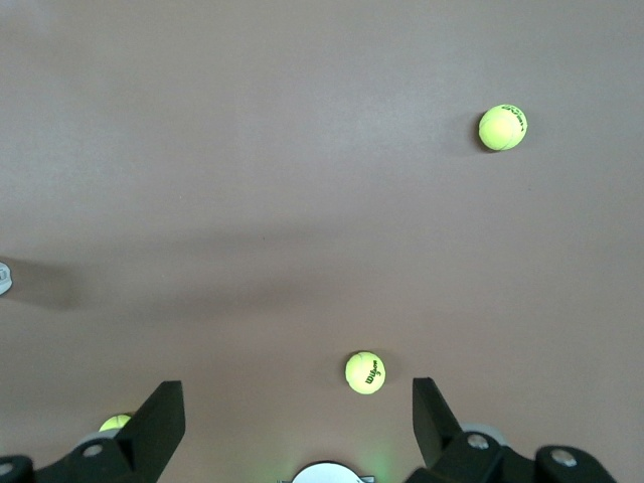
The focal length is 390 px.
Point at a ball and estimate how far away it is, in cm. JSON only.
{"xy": [504, 123], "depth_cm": 55.9}
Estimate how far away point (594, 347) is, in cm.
68.7
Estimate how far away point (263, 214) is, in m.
0.65
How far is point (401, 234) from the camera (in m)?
0.65
